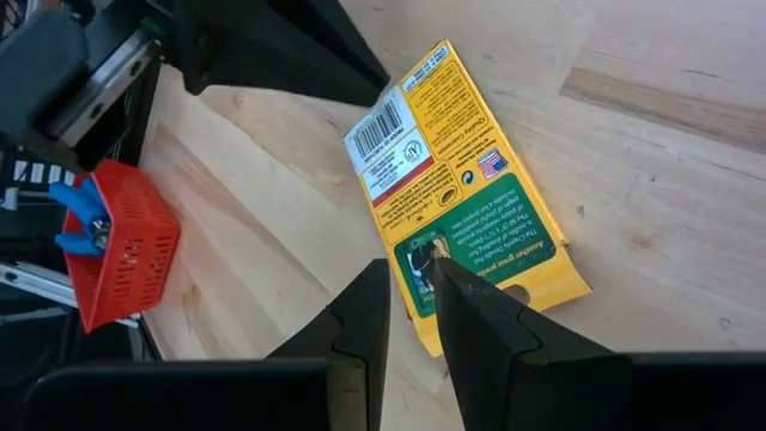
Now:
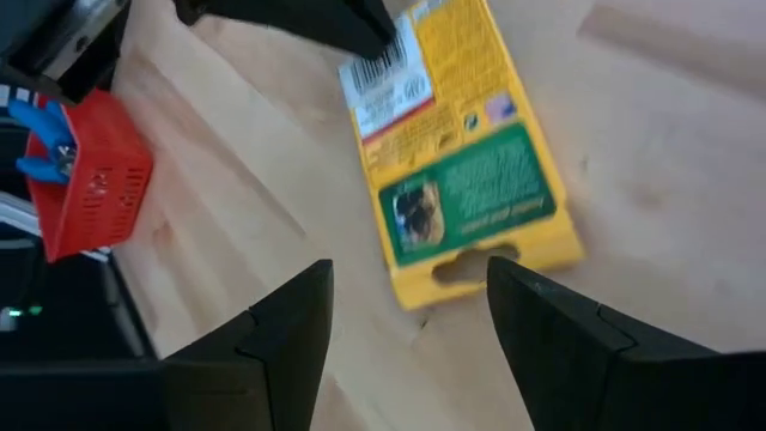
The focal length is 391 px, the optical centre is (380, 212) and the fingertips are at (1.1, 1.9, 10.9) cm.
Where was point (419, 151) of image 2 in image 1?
[425, 207]
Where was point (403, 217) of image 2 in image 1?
[419, 269]
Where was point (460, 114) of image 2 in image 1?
[457, 171]
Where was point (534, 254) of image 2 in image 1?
[542, 293]
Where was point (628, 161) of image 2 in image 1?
[619, 204]
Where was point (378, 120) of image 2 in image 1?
[385, 182]
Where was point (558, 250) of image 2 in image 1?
[564, 288]
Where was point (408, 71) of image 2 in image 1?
[405, 137]
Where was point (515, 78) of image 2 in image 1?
[502, 136]
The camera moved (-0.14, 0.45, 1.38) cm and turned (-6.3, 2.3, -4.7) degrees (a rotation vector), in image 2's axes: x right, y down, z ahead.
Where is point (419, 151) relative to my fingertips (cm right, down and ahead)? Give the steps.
Same point in image 1: (425, 207)
Lens distortion: small
Corrected for the turn = (425, 207) rotated by (6.3, -2.3, 4.7) degrees = (411, 167)
Shift in y = 167 - 151 = 16 px
Pixels from centre = 167 - 212 = -45 px
Depth = (focal length * move down - pixels from centre * move ahead) / shift = (391 * 0.45 - (-45) * 1.38) / 16 = (175.95 - (-62.1)) / 16 = 238.05 / 16 = 14.9 cm
Right of the camera = (x - centre x) * depth / focal length = (419 - 380) * 14.9 / 391 = 1.5 cm
Down from the camera = (y - centre y) * depth / focal length = (151 - 212) * 14.9 / 391 = -2.3 cm
From the fingertips = (right, down, depth) - fingertips = (1.5, -2.3, 14.9) - (1.1, 1.9, 10.9) = (0.4, -4.2, 4.0) cm
Between the fingers? no
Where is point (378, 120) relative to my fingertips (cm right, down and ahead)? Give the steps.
Same point in image 1: (385, 182)
Lens distortion: small
Corrected for the turn = (385, 182) rotated by (6.3, -2.3, 4.7) degrees = (374, 138)
Shift in y = 138 - 120 = 18 px
Pixels from centre = 138 - 212 = -74 px
Depth = (focal length * move down - pixels from centre * move ahead) / shift = (391 * 0.45 - (-74) * 1.38) / 18 = (175.95 - (-102.12)) / 18 = 278.07 / 18 = 15.4 cm
Right of the camera = (x - centre x) * depth / focal length = (378 - 380) * 15.4 / 391 = -0.1 cm
Down from the camera = (y - centre y) * depth / focal length = (120 - 212) * 15.4 / 391 = -3.6 cm
From the fingertips = (right, down, depth) - fingertips = (-0.1, -3.6, 15.4) - (1.1, 1.9, 10.9) = (-1.2, -5.5, 4.5) cm
Between the fingers? no
